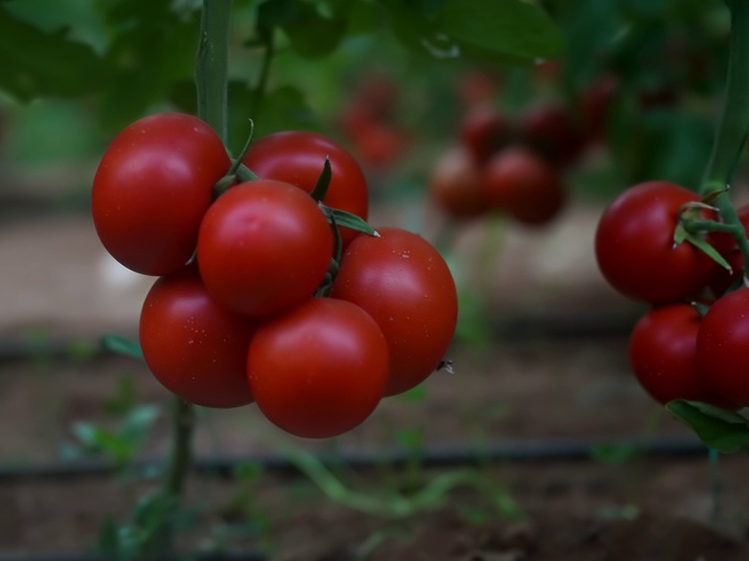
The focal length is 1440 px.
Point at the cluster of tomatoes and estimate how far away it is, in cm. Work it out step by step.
Pixel: (269, 274)
Edge pixels: (105, 154), (422, 380)
Size in the image = √((422 − 105)² + (380 − 154)²) = 389 px
Actual size ≈ 14.9 cm
Depth = focal length × actual size ÷ size in the image = 1440 × 14.9 ÷ 389 = 55.2 cm
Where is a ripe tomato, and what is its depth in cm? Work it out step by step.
Pixel: (402, 300)
Edge pixels: (378, 228), (429, 374)
Size in the image = √((429 − 378)² + (374 − 228)²) = 155 px
Actual size ≈ 6.0 cm
Depth = focal length × actual size ÷ size in the image = 1440 × 6.0 ÷ 155 = 55.7 cm
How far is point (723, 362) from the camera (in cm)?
58.8
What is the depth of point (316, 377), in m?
0.530
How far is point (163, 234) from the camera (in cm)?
55.3
